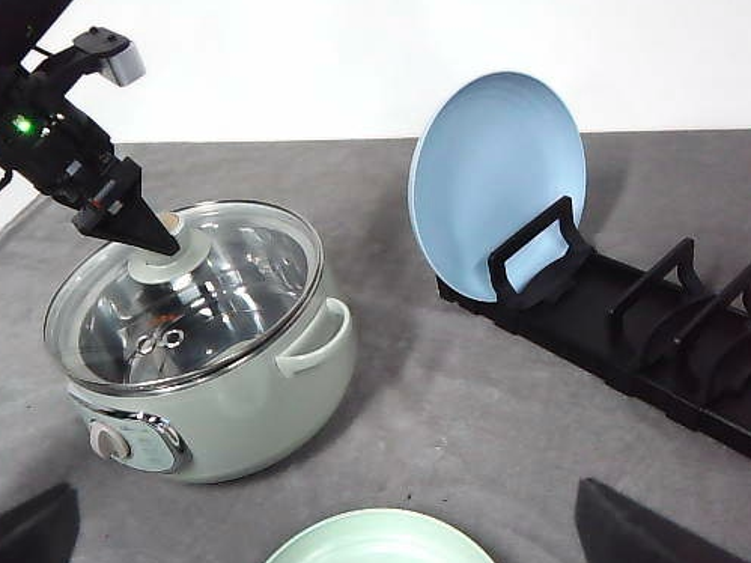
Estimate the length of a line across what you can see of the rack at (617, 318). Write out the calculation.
Physical span ≈ 13.1 cm
Edge pixels: (614, 386), (692, 240)
Span in pixels = √((692 − 614)² + (386 − 240)²) = 166 px
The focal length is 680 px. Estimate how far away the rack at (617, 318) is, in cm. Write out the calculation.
Depth = focal length × physical span / span in pixels = 680 × 13.1 / 166 = 53.7 cm
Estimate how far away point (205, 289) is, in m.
0.641
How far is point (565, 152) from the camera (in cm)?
64.0
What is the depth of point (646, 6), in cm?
71.6
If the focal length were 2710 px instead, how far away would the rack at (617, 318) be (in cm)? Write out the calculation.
Depth = focal length × physical span / span in pixels = 2710 × 13.1 / 166 = 213.9 cm
